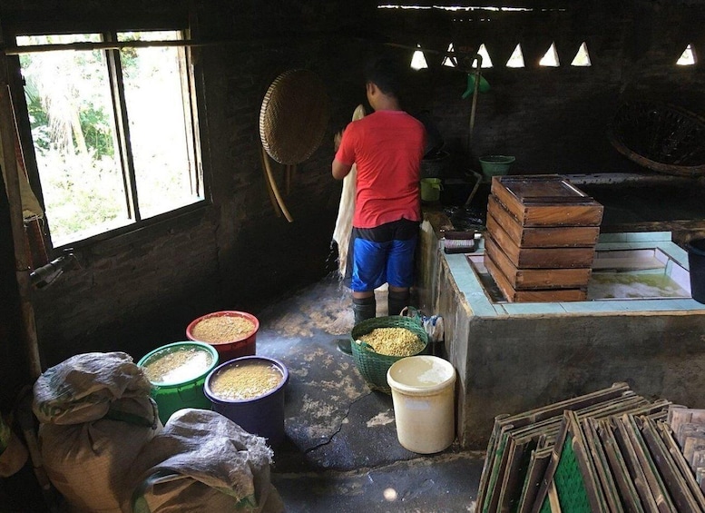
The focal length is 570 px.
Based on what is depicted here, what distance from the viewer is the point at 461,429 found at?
3.49m

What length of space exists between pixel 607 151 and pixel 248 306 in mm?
4676

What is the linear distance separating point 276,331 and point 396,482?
6.81 feet

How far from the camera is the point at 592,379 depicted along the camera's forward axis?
3322 millimetres

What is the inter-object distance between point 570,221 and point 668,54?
4710mm

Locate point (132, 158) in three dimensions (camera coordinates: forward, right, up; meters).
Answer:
(4.09, -1.58, 0.70)

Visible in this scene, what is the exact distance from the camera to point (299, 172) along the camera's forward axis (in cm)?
576

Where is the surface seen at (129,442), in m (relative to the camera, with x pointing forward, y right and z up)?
(2.57, -1.01, -0.84)

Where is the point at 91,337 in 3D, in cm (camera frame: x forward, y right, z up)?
(405, -186, -57)

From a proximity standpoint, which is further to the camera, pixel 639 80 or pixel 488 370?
pixel 639 80

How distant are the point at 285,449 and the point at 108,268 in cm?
181

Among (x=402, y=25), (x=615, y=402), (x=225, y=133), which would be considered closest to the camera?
(x=615, y=402)

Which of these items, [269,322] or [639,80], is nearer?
[269,322]

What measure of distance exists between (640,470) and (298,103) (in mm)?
3790

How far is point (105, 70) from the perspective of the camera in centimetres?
381

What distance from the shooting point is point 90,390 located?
2494 mm

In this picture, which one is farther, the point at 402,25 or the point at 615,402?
the point at 402,25

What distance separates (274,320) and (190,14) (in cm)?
264

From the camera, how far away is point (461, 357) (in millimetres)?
3396

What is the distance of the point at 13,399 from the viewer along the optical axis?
8.84ft

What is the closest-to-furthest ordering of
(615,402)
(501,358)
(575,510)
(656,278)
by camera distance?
(575,510), (615,402), (501,358), (656,278)

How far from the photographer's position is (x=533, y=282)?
3.30m

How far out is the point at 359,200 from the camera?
4.28 metres
